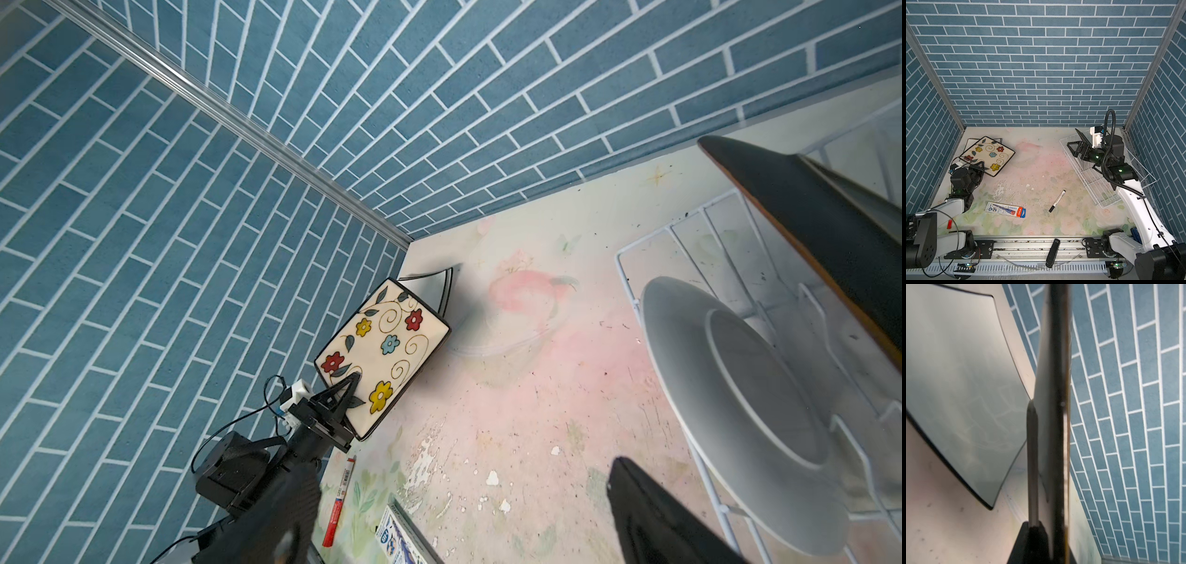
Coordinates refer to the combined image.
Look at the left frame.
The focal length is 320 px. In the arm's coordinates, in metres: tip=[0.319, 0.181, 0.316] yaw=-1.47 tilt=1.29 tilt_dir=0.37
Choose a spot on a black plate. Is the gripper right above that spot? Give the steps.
Black plate: at (804, 215)
Spot straight below the gripper: (707, 546)
Error right in the image ≈ 0.130 m
Error up in the image ≈ 0.097 m
Image right, in the arm's axes = (cos(yaw), sin(yaw)) = (cos(-1.47), sin(-1.47)) = (0.101, -0.995)
Image up, in the arm's axes = (-sin(yaw), cos(yaw)) = (0.995, 0.101)
Move = error right · image right + error up · image up = 0.130 · (0.101, -0.995) + 0.097 · (0.995, 0.101) = (0.110, -0.120) m
Target = tip + move = (0.319, 0.181) + (0.110, -0.120) = (0.429, 0.061) m
Distance to move = √(0.110² + (-0.120)²) = 0.163 m
Lined up (within 0.02 m)? 0.163 ≥ 0.02, so no
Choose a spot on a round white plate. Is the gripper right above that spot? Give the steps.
Round white plate: at (732, 391)
Spot straight below the gripper: (707, 546)
Error right in the image ≈ 0.071 m
Error up in the image ≈ 0.062 m
Image right, in the arm's axes = (cos(yaw), sin(yaw)) = (cos(-1.47), sin(-1.47)) = (0.101, -0.995)
Image up, in the arm's axes = (-sin(yaw), cos(yaw)) = (0.995, 0.101)
Move = error right · image right + error up · image up = 0.071 · (0.101, -0.995) + 0.062 · (0.995, 0.101) = (0.069, -0.064) m
Target = tip + move = (0.319, 0.181) + (0.069, -0.064) = (0.388, 0.117) m
Distance to move = √(0.069² + (-0.064)²) = 0.094 m
Lined up (within 0.02 m)? 0.094 ≥ 0.02, so no
